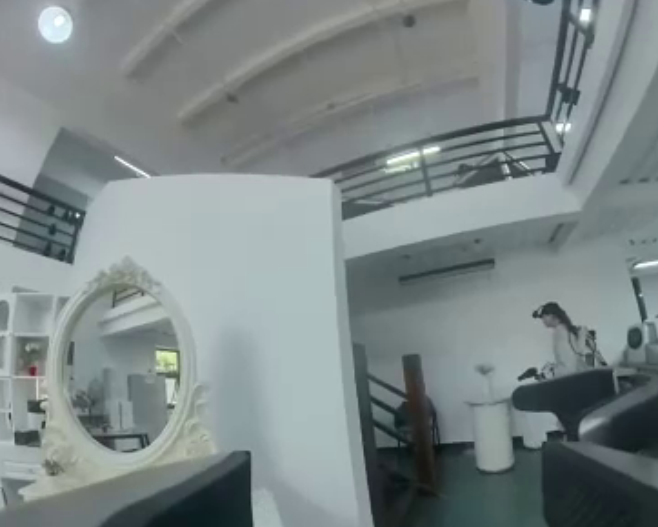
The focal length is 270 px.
Q: How much distance separates the camera from point (315, 191)? (in cm) Answer in JSON.
A: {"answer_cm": 123}
Q: How much distance separates the camera from point (213, 119)? (in cm) Answer in JSON.
A: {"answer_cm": 384}
Q: How much distance separates the camera from point (413, 304)? (in cm) Answer in JSON.
A: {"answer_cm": 277}
